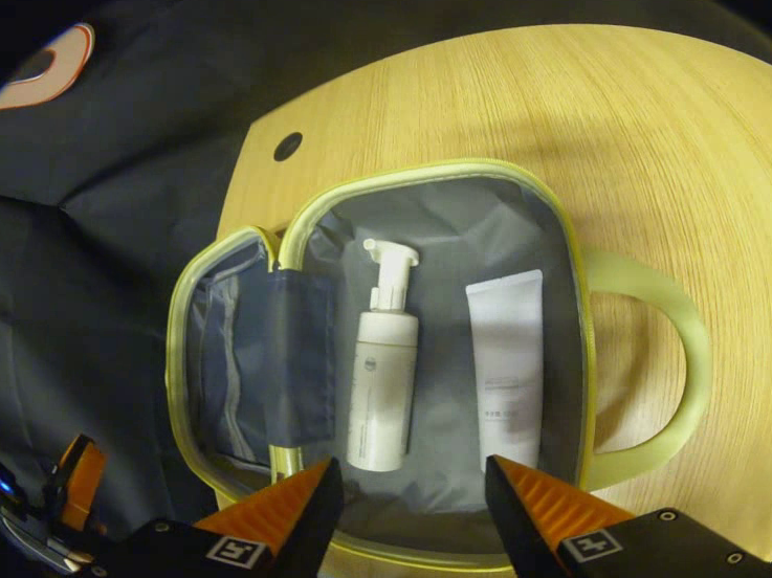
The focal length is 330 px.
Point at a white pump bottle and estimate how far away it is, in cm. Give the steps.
Pixel: (389, 328)
Edges: (355, 353), (415, 358)
Size in pixels = √((415 − 355)² + (358 − 353)²) = 60 px
Real size ≈ 4.3 cm
Depth = focal length × real size / size in pixels = 330 × 4.3 / 60 = 23.6 cm
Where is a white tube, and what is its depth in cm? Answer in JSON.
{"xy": [501, 298], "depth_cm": 21.1}
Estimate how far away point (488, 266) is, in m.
0.22
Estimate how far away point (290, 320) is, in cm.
24.7
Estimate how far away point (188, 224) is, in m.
0.42
